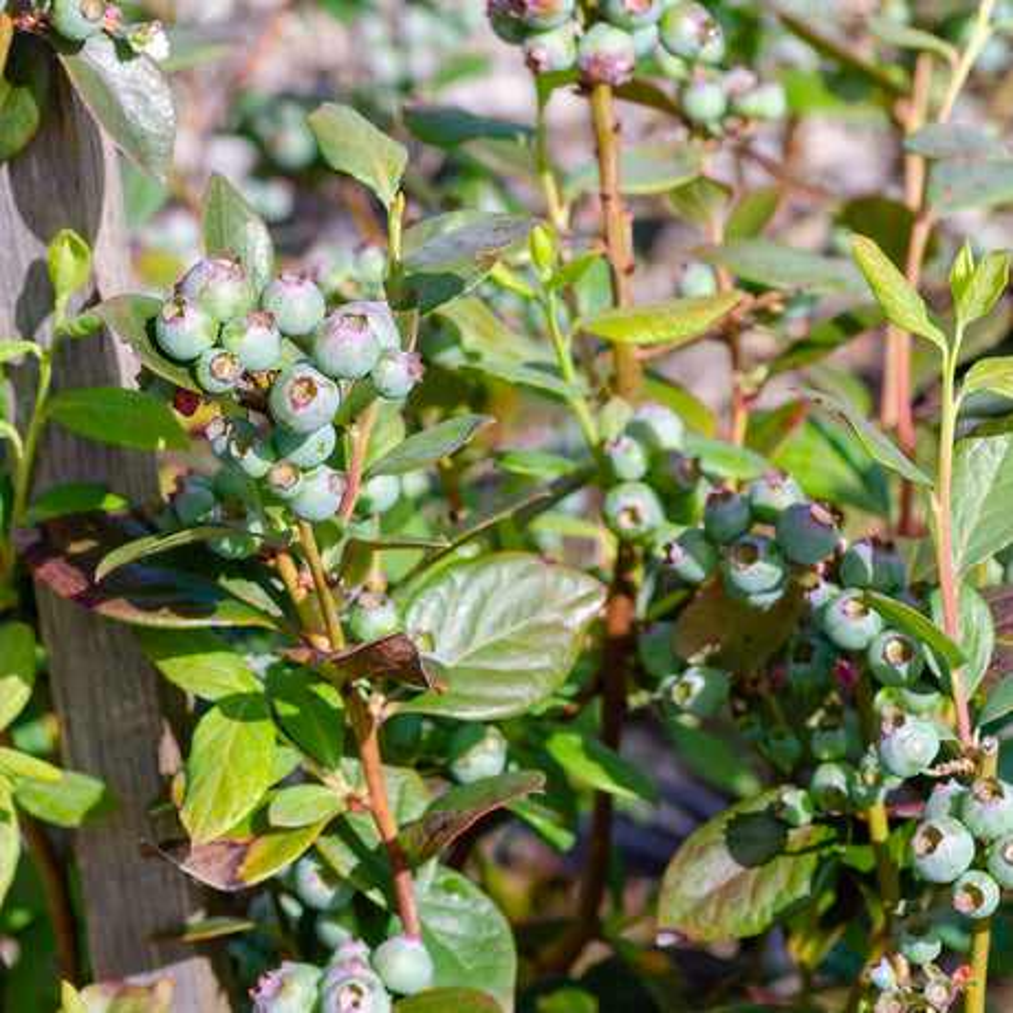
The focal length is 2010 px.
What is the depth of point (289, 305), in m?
0.330
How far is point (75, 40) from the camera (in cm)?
37.6
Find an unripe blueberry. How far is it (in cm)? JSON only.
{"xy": [219, 287], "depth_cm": 32.4}
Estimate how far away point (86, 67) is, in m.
0.376
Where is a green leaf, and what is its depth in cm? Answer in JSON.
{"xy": [503, 630], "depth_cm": 40.3}
